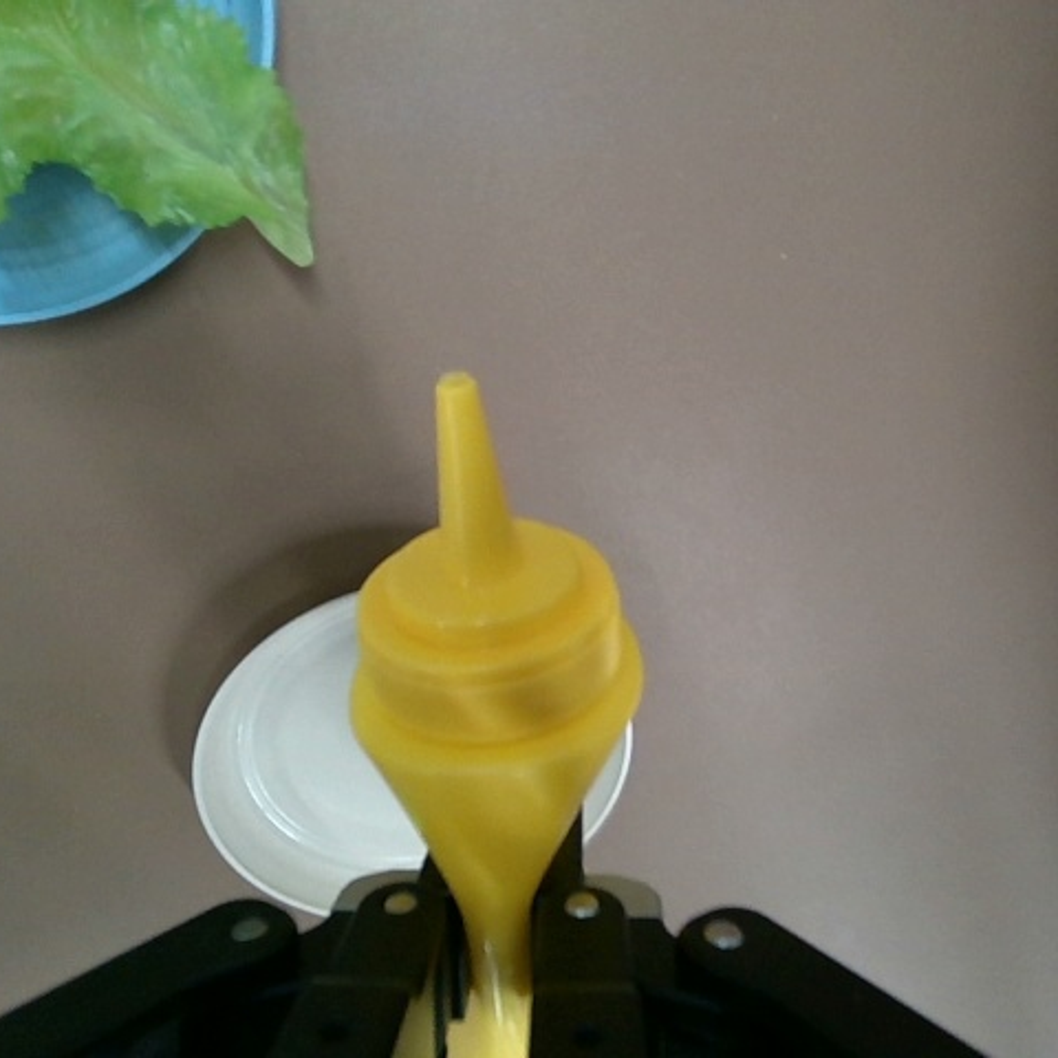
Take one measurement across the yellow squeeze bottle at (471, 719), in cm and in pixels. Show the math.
Actual size ≈ 3.6 cm
Endpoints: (353, 682), (605, 762)
Size in the image = √((605 - 353)² + (762 - 682)²) = 264 px
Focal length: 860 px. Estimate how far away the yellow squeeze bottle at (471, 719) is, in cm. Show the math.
Distance = focal length × actual size / size in the image = 860 × 3.6 / 264 = 11.7 cm
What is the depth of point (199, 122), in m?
0.25
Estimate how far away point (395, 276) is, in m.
0.32
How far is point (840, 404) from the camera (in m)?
0.40
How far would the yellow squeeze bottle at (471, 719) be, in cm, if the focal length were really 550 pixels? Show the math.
Distance = focal length × actual size / size in the image = 550 × 3.6 / 264 = 7.5 cm
